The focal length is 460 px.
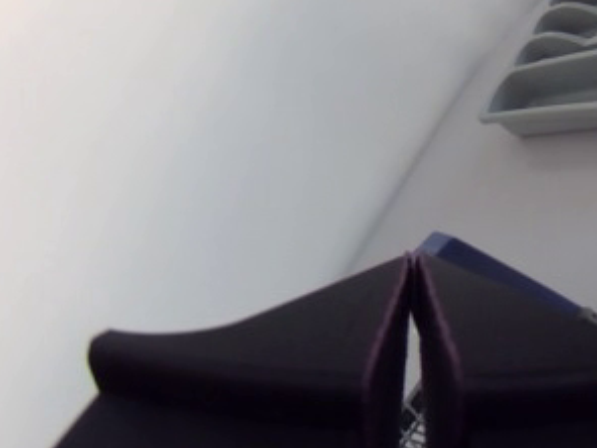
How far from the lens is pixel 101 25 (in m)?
0.655

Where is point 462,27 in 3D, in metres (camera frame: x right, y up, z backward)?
(0.321, 0.395, -0.813)

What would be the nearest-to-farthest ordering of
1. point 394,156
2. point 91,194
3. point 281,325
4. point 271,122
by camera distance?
point 281,325 → point 91,194 → point 271,122 → point 394,156

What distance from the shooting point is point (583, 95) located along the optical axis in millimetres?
454

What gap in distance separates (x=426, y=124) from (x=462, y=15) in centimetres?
25.4

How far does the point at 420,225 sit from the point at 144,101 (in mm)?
468

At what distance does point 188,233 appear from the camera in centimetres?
71.8

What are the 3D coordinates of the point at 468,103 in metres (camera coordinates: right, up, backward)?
(0.293, 0.207, -0.733)

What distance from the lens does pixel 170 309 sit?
0.717m

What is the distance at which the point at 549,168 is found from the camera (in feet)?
1.481

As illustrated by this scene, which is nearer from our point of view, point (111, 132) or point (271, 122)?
point (111, 132)

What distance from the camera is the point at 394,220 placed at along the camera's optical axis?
2.392 feet

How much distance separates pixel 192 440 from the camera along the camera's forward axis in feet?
0.151

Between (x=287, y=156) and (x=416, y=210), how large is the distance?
0.228 metres

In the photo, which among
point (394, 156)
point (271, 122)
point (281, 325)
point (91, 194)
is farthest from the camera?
point (394, 156)

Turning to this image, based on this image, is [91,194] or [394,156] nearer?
[91,194]

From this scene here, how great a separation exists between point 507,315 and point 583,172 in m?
0.424

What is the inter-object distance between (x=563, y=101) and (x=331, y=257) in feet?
1.475

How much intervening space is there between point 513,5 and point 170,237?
84.6 cm

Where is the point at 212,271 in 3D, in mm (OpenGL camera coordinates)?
(-140, -78, -732)

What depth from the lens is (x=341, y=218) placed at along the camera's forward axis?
0.779 meters

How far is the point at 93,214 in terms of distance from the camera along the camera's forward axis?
678mm

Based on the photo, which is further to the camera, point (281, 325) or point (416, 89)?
point (416, 89)
